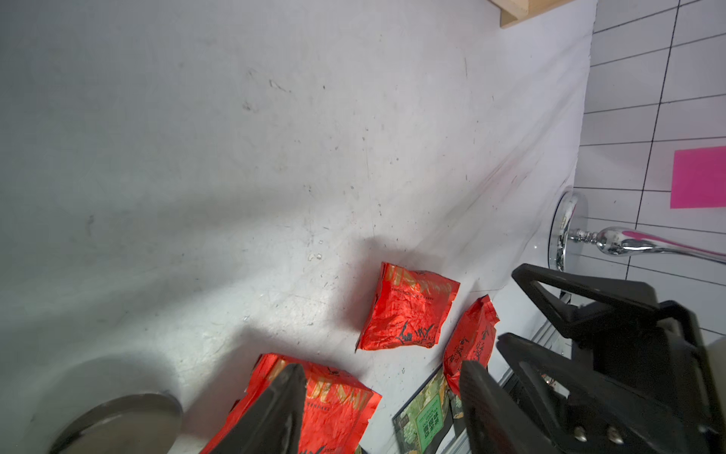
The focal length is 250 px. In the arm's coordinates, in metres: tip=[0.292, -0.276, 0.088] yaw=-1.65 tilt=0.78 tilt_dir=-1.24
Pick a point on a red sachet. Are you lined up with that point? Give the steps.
Red sachet: at (414, 295)
Spot straight below the gripper: (296, 306)
Error right in the image ≈ 0.071 m
Error up in the image ≈ -0.006 m, ignoring height (the point only appears above the landing spot because of the viewpoint)
Image right, in the arm's axes = (cos(yaw), sin(yaw)) = (cos(-1.65), sin(-1.65)) = (-0.079, -0.997)
Image up, in the arm's axes = (-sin(yaw), cos(yaw)) = (0.997, -0.079)
Move = error right * image right + error up * image up = 0.071 * (-0.079, -0.997) + (-0.006) * (0.997, -0.079) = (-0.012, -0.070) m
New position = tip + move = (0.292, -0.276) + (-0.012, -0.070) = (0.280, -0.346) m
Distance to move = sqrt((-0.012)^2 + (-0.070)^2) = 0.071 m
Lined up (within 0.02 m)? 0.071 >= 0.02, so no
